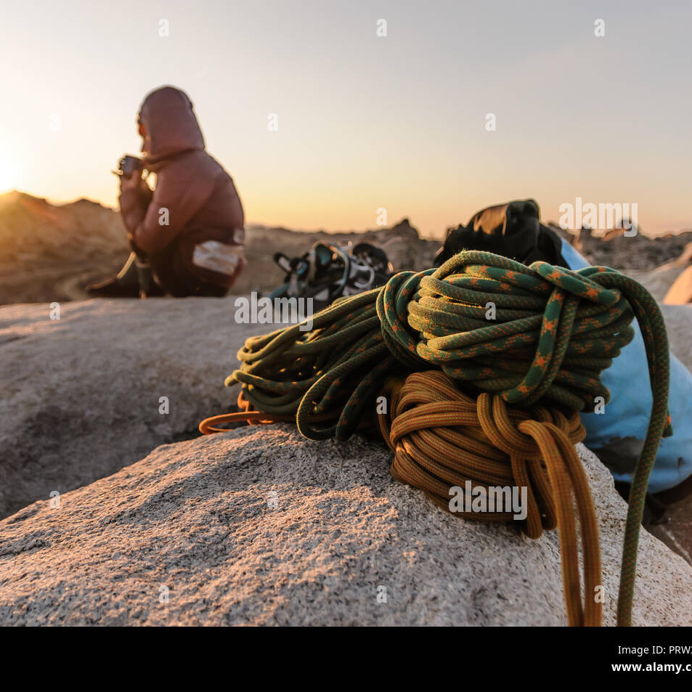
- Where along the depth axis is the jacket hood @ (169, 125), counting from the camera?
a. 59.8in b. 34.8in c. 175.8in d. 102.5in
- d. 102.5in
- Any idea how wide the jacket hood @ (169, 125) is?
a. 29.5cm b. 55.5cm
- a. 29.5cm
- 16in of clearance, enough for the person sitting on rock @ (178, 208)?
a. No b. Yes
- a. No
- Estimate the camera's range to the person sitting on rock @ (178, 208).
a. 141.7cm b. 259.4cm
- b. 259.4cm
